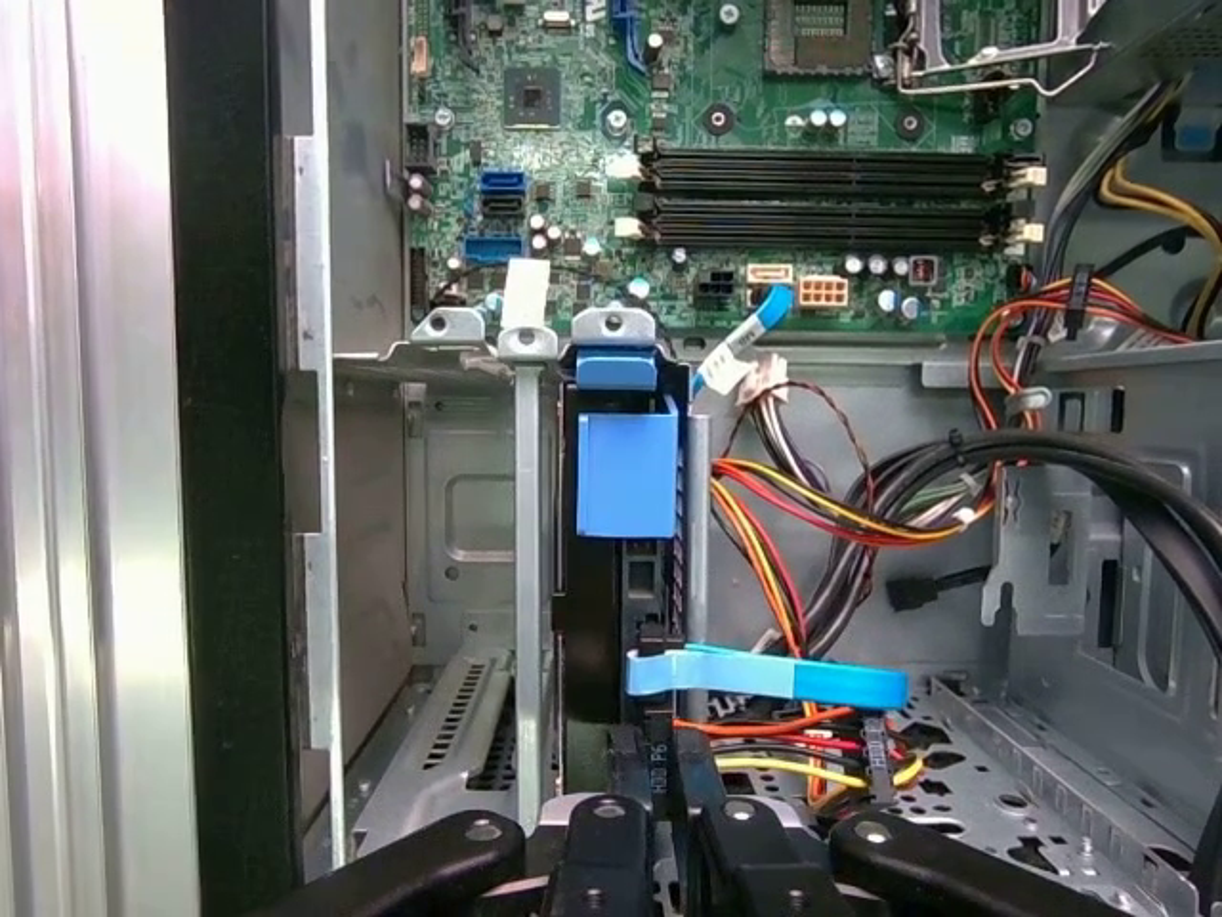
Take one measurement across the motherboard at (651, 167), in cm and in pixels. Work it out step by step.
Actual size ≈ 23.3 cm
Edge pixels: (405, 167), (1030, 167)
Size in the image = 1030 - 405 = 625 px
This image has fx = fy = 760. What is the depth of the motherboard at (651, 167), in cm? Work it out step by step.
Distance = focal length * actual size / size in the image = 760 * 23.3 / 625 = 28.3 cm
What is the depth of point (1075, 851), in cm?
20.3
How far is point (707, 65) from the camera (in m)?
0.29
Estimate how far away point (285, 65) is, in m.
0.14
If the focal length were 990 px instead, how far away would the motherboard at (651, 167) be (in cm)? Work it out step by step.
Distance = focal length * actual size / size in the image = 990 * 23.3 / 625 = 36.9 cm
